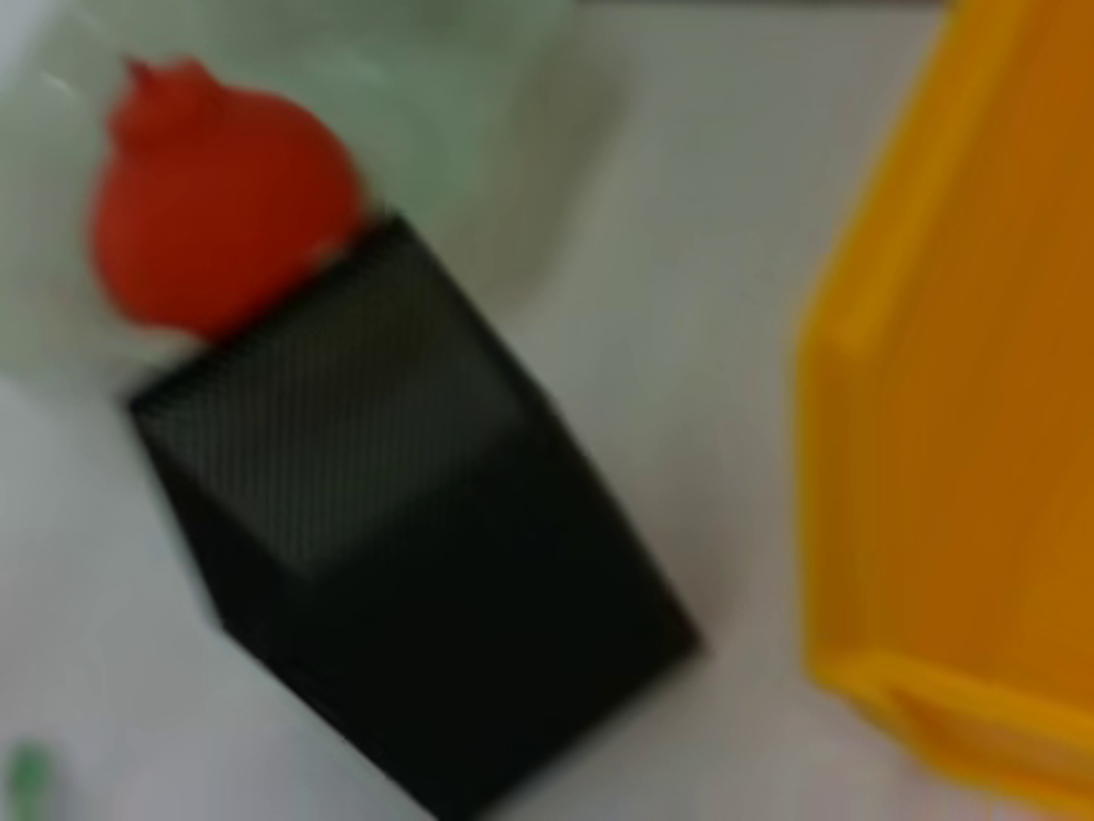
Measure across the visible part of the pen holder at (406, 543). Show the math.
Physical span ≈ 11.9 cm
Edge pixels: (249, 321), (559, 754)
Span in pixels = √((559 − 249)² + (754 − 321)²) = 533 px
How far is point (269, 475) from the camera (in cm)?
35.1
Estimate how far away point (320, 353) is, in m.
0.34
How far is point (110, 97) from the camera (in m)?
0.54
